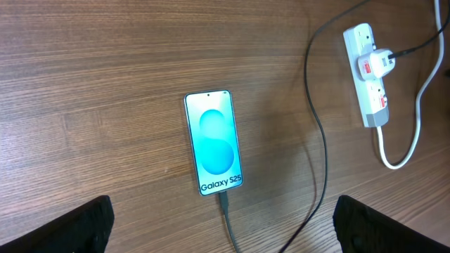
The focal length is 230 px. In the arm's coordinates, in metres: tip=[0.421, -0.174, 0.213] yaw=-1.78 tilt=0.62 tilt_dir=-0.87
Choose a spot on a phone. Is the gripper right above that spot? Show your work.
Phone: pixel (209, 113)
Going straight down, the gripper lands at: (155, 155)
Error right in the image: about 0.072 m
Error up in the image: about 0.058 m
Image right, in the arm's axes = (cos(yaw), sin(yaw)) = (cos(-1.78), sin(-1.78)) = (-0.208, -0.978)
Image up, in the arm's axes = (-sin(yaw), cos(yaw)) = (0.978, -0.208)
Move = error right * image right + error up * image up = 0.072 * (-0.208, -0.978) + 0.058 * (0.978, -0.208) = (0.042, -0.082) m
New position = tip + move = (0.421, -0.174) + (0.042, -0.082) = (0.463, -0.256) m
Distance to move = sqrt(0.042^2 + (-0.082)^2) = 0.092 m
Lined up (within 0.02 m)? 0.092 >= 0.02, so no
